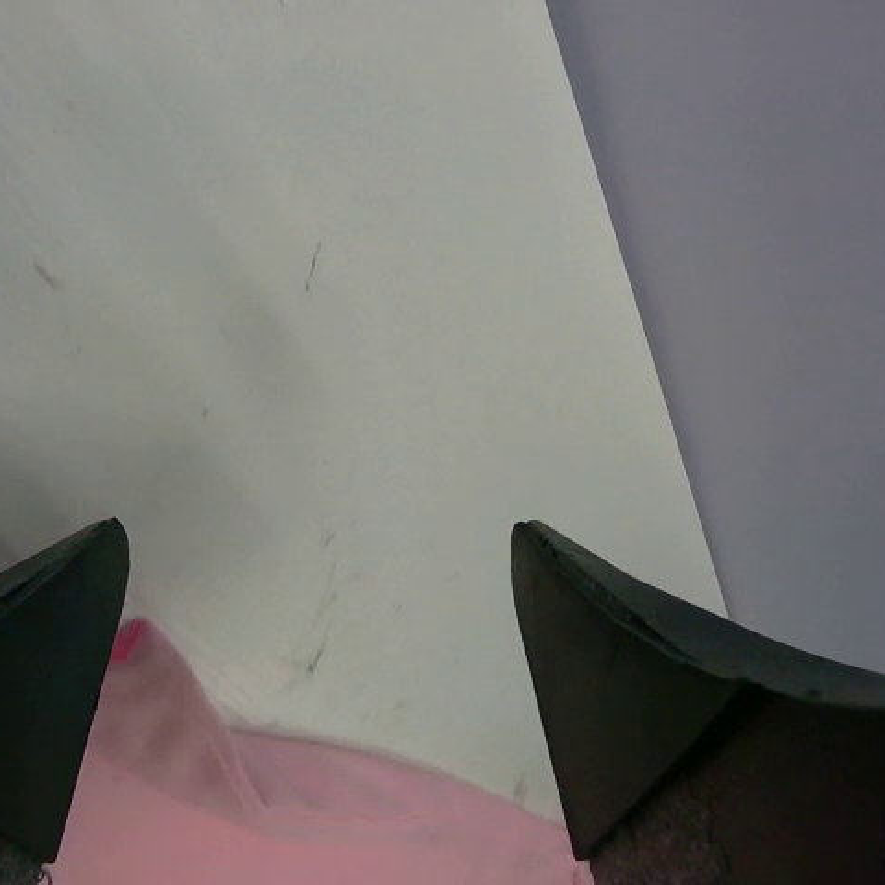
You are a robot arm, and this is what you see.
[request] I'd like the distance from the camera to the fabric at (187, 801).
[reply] 21.5 cm.
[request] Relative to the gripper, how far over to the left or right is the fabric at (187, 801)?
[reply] 4.2 cm left.
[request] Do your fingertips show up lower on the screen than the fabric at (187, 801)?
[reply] No.
